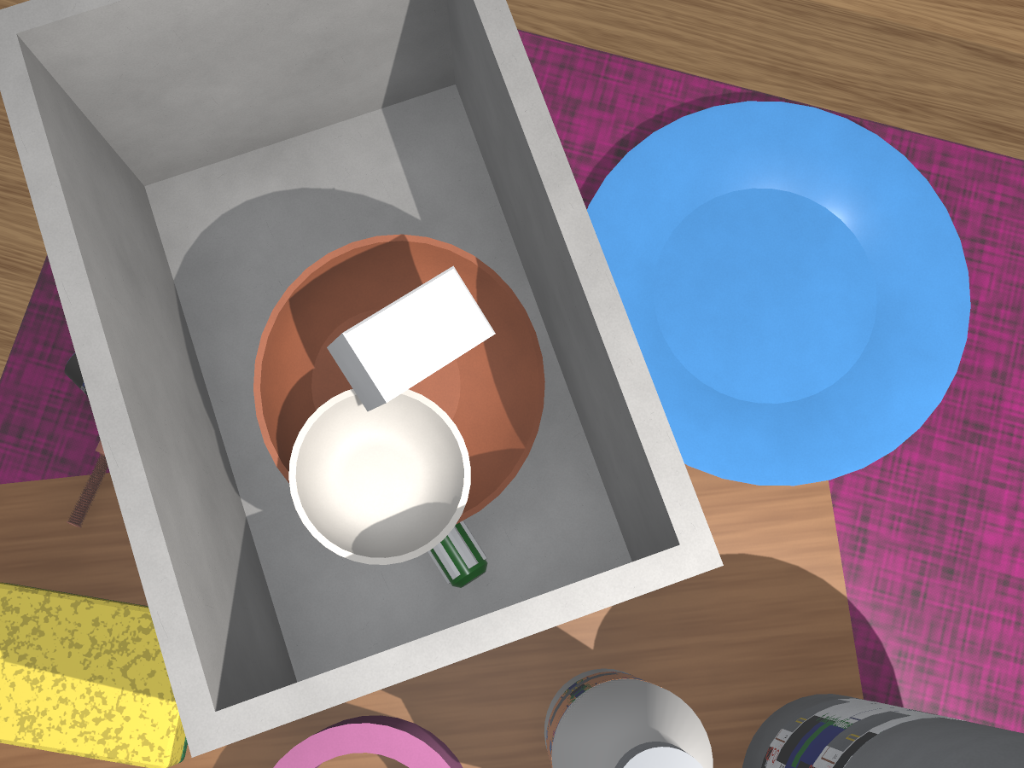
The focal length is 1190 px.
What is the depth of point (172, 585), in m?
0.428
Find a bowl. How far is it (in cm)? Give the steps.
Pixel: (380, 477)
Edges: (288, 477), (470, 477)
Apparent size = 470 - 288 = 182 px
Actual size ≈ 8.0 cm
Distance = focal length × actual size / apparent size = 1190 × 8.0 / 182 = 52.3 cm
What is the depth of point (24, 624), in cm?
56.2
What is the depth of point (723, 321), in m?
0.618
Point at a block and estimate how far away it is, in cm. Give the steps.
Pixel: (410, 339)
Edges: (347, 378), (473, 299)
Apparent size = √((473 - 347)² + (378 - 299)²) = 149 px
Actual size ≈ 6.5 cm
Distance = focal length × actual size / apparent size = 1190 × 6.5 / 149 = 51.9 cm
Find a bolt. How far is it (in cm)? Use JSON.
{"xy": [90, 489], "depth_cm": 59.6}
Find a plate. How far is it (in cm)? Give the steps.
Pixel: (784, 288)
Edges: (727, 104), (865, 465)
Apparent size = √((865 - 727)² + (465 - 104)²) = 386 px
Actual size ≈ 20.2 cm
Distance = focal length × actual size / apparent size = 1190 × 20.2 / 386 = 62.3 cm
